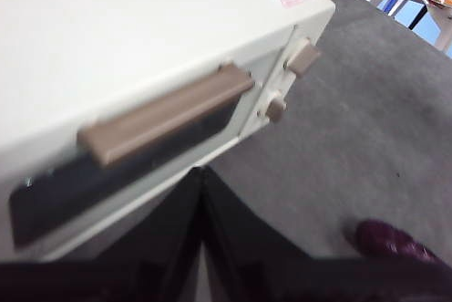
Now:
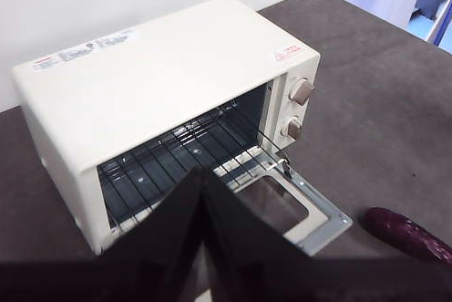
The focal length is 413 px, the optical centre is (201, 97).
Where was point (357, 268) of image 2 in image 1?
on the gripper
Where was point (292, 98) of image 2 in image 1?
[287, 65]
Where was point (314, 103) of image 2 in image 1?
hidden
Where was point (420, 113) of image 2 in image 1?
[396, 99]
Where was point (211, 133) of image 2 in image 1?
hidden
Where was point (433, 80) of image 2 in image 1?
[404, 62]
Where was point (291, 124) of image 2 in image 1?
[274, 102]
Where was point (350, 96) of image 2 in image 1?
[321, 71]
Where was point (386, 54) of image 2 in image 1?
[355, 26]
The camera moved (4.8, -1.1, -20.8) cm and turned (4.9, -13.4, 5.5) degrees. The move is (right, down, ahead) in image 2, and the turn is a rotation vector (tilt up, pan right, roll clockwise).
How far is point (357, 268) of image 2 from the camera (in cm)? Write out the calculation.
Match in image 1: it moves with the camera, so can't triangulate
Depth by eye ~ 5.5 cm
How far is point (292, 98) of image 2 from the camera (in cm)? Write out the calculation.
Match in image 1: (287, 65)
Lens distortion: small
With the camera's turn undone = (287, 65) rotated by (-4.9, 13.4, -5.5) degrees = (392, 86)
Disparity in x = 392 - 292 = 100 px
Pixels from centre = 392 - 201 = 191 px
Depth = (focal length * move right - pixels from centre * move ahead) / disparity = (413 * 4.8 - 191 * (-20.8)) / 100 = (1982.4 - (-3972.8)) / 100 = 5955.2 / 100 = 59.6 cm
